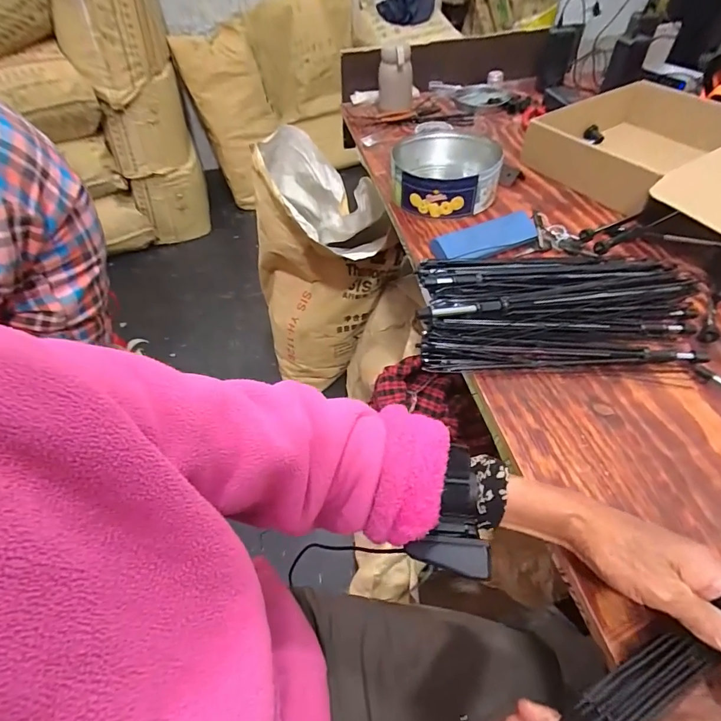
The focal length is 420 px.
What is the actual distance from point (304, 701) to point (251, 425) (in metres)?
0.270

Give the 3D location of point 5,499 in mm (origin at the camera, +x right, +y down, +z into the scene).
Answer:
(-141, 55, 167)

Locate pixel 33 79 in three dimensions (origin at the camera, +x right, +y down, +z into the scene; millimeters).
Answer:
(-1411, -1210, 1818)

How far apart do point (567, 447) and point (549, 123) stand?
737 mm

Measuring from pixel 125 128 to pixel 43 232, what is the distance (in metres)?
1.584

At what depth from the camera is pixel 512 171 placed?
823mm

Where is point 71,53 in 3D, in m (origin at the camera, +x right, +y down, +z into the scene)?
(-1.240, -1.316, 1.810)

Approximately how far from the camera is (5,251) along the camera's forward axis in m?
0.646

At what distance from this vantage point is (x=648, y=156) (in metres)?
0.970

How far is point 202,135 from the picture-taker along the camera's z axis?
96.57 inches

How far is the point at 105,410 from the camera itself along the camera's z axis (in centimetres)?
19.9

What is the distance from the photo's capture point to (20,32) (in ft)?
5.672

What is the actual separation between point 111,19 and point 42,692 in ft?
7.791

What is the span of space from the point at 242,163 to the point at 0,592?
8.498ft

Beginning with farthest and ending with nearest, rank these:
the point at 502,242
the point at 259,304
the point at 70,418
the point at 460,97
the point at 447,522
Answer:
the point at 259,304, the point at 460,97, the point at 502,242, the point at 447,522, the point at 70,418

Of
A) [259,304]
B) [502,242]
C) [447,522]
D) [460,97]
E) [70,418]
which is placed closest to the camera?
[70,418]

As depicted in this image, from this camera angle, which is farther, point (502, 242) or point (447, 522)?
point (502, 242)

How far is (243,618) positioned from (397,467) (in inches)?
5.73

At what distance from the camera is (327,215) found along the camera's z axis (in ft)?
3.607

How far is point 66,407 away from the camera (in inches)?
7.46

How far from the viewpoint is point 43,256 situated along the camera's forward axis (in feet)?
2.397

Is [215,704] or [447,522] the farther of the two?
[447,522]
